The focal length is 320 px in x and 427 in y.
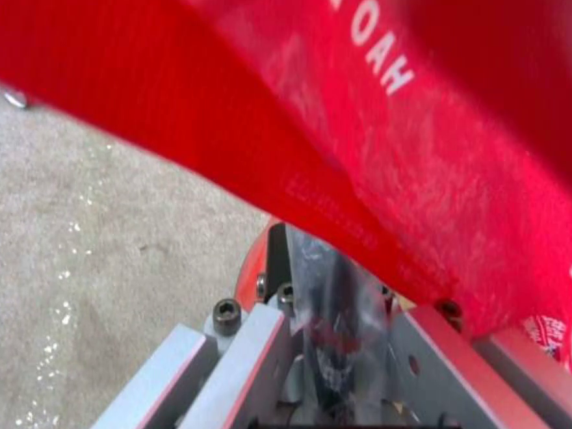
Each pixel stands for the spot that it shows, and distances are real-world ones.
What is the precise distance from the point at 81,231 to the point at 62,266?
0.045 m

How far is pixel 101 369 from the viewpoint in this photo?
1.226 ft

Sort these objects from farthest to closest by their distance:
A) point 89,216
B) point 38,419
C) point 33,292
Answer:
point 89,216 > point 33,292 > point 38,419

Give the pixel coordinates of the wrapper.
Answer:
(377, 133)

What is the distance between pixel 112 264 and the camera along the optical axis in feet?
1.419

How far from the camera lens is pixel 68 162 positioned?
0.489 m

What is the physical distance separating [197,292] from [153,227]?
0.105 metres

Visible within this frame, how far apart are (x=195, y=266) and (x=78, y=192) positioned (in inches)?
7.72

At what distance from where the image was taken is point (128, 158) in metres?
0.517

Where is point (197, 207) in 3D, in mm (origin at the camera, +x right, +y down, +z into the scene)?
(-141, -9, 505)

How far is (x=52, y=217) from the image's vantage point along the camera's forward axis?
1.457 feet

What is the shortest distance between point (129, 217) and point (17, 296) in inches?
5.82

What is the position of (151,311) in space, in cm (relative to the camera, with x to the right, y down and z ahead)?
(-17.8, 9.6, 41.7)

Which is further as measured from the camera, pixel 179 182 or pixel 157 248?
pixel 179 182

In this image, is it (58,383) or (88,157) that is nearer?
(58,383)

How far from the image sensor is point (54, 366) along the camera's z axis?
36.4cm

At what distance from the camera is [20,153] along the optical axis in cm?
47.7

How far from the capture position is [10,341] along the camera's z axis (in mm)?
366
